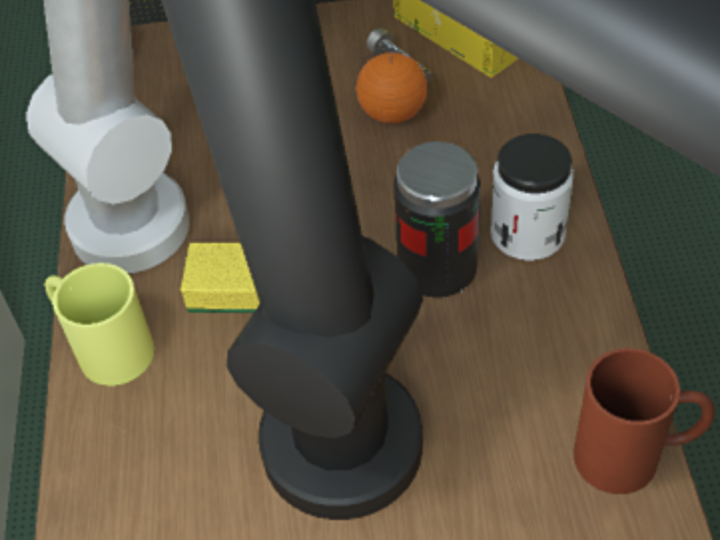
How much is the distance from the mug at pixel 110,341 to the jar at pixel 437,216? Report lengths in cm. Number only.
Answer: 31.5
depth of the jar at pixel 437,216
Report lengths in cm. Number only.
Answer: 99.0
Is the distance from the camera to the spot at pixel 547,146 greater than the distance to the spot at pixel 703,447?
Answer: No.
From where this photo was taken, how far away is the mug at pixel 110,341? Report lengths in cm. Number only.
Answer: 99.6
Range to the sponge at pixel 218,279? Report lengths in cm. Number only.
Answer: 107.2
